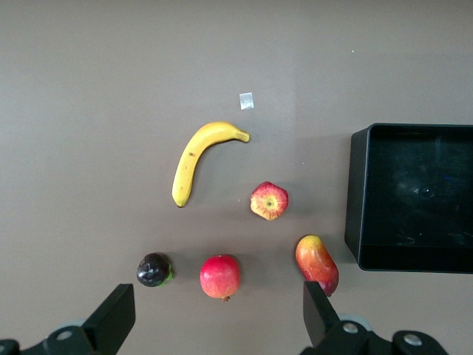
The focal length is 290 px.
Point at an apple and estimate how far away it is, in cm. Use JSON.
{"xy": [269, 201], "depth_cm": 50.3}
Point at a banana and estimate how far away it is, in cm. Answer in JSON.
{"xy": [191, 155], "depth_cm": 52.0}
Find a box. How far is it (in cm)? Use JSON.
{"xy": [355, 197], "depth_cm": 49.7}
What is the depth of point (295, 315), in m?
0.587
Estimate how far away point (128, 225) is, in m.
0.576
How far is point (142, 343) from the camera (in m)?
0.607
